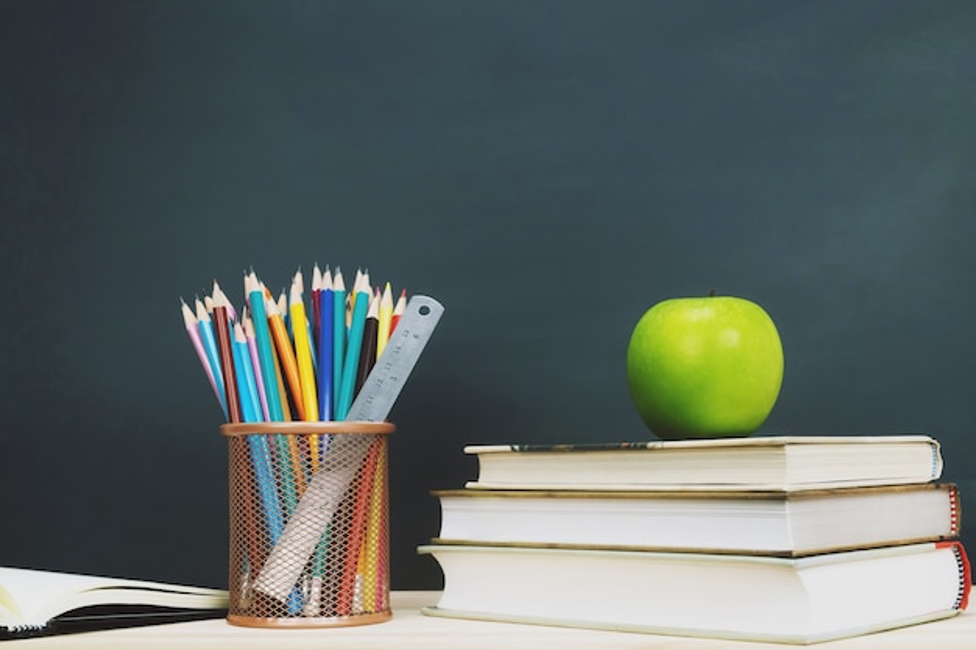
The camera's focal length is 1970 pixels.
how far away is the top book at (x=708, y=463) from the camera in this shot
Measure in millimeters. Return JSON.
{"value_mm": 900}
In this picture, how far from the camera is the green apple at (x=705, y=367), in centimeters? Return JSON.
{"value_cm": 96.6}
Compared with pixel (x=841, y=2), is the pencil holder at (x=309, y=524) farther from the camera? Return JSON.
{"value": false}
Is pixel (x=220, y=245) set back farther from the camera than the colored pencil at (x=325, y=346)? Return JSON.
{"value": true}
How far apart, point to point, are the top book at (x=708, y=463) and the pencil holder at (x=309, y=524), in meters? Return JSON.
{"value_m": 0.194}
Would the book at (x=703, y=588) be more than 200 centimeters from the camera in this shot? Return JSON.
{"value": false}
